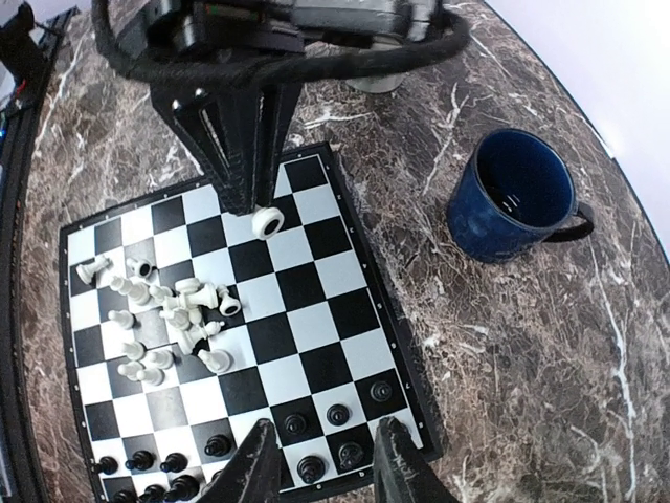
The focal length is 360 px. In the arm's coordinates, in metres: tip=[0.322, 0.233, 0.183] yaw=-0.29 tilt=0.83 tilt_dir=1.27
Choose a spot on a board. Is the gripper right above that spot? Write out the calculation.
Board: at (315, 335)
Going straight down, the gripper lands at: (323, 408)
Gap right in the image ~ -0.006 m
Gap up in the image ~ 0.052 m
Image right, in the arm's axes = (cos(yaw), sin(yaw)) = (cos(-0.29), sin(-0.29)) = (0.958, -0.286)
Image up, in the arm's axes = (-sin(yaw), cos(yaw)) = (0.286, 0.958)
Move = gap right * image right + gap up * image up = -0.006 * (0.958, -0.286) + 0.052 * (0.286, 0.958) = (0.009, 0.052) m
Goal = tip + move = (0.322, 0.233) + (0.009, 0.052) = (0.331, 0.285) m
Length of the move = sqrt(0.009**2 + 0.052**2) = 0.053 m
Lined up (within 0.02 m)? 0.053 >= 0.02, so no
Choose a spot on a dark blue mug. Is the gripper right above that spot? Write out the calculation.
Dark blue mug: at (513, 201)
Going straight down, the gripper lands at: (323, 408)
Gap right in the image ~ 0.169 m
Gap up in the image ~ 0.163 m
Image right, in the arm's axes = (cos(yaw), sin(yaw)) = (cos(-0.29), sin(-0.29)) = (0.958, -0.286)
Image up, in the arm's axes = (-sin(yaw), cos(yaw)) = (0.286, 0.958)
Move = gap right * image right + gap up * image up = 0.169 * (0.958, -0.286) + 0.163 * (0.286, 0.958) = (0.209, 0.108) m
Goal = tip + move = (0.322, 0.233) + (0.209, 0.108) = (0.531, 0.341) m
Length of the move = sqrt(0.209**2 + 0.108**2) = 0.235 m
Lined up (within 0.02 m)? 0.235 >= 0.02, so no
